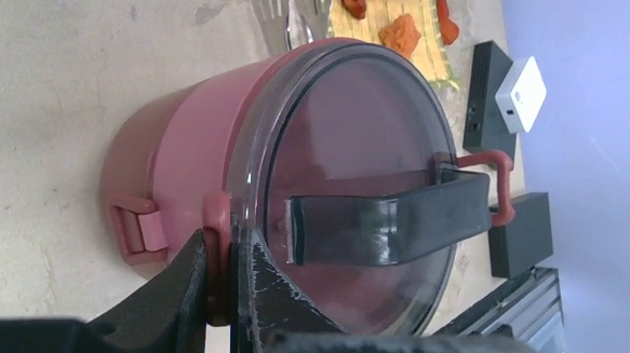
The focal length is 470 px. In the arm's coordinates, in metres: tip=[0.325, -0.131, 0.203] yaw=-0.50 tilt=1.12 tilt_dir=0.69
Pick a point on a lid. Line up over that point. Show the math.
Lid: pixel (344, 144)
Going straight down, the gripper lands at: (60, 227)
Error right in the picture ≈ 0.064 m
Error up in the picture ≈ 0.036 m
Picture right, in the arm's axes = (cos(yaw), sin(yaw)) = (cos(-0.50), sin(-0.50)) = (0.878, -0.479)
Picture up, in the arm's axes = (-sin(yaw), cos(yaw)) = (0.479, 0.878)
Move = error right · picture right + error up · picture up = 0.064 · (0.878, -0.479) + 0.036 · (0.479, 0.878) = (0.073, 0.001) m
New position = tip + move = (0.325, -0.131) + (0.073, 0.001) = (0.398, -0.130) m
Length of the move = √(0.073² + 0.001²) = 0.073 m
Lined up already (within 0.02 m)? 0.073 ≥ 0.02, so no
